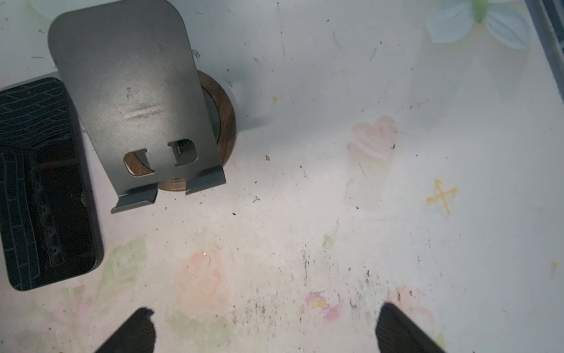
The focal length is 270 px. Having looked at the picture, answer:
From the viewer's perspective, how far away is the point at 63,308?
0.654 feet

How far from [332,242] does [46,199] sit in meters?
0.226

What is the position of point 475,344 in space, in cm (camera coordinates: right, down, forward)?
(14.6, 11.8, 22.0)

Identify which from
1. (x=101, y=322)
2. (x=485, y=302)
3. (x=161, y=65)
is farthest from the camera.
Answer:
(x=485, y=302)

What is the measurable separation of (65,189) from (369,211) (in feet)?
0.786

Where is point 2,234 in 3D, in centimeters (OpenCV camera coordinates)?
(-21.7, 4.2, 19.3)

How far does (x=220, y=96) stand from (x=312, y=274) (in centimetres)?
14.9

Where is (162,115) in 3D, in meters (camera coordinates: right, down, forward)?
(-0.069, -0.033, 0.150)

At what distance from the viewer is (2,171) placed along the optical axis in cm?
19.6

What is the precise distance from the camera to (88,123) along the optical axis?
5.58 inches

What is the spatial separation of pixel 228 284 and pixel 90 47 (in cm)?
17.1

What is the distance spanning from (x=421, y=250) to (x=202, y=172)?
0.176 meters

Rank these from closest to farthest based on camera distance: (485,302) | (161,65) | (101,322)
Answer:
(161,65), (101,322), (485,302)

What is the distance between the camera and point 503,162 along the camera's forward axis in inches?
9.06

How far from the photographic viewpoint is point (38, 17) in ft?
0.694

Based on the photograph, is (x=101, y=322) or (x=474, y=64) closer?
(x=101, y=322)

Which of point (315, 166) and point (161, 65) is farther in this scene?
point (315, 166)

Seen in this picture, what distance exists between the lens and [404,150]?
22.5 cm

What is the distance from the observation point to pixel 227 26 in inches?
8.71

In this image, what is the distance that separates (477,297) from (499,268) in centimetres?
2.8

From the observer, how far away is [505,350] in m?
0.221

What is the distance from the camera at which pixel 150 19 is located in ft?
0.425

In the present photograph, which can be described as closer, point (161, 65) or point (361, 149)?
point (161, 65)
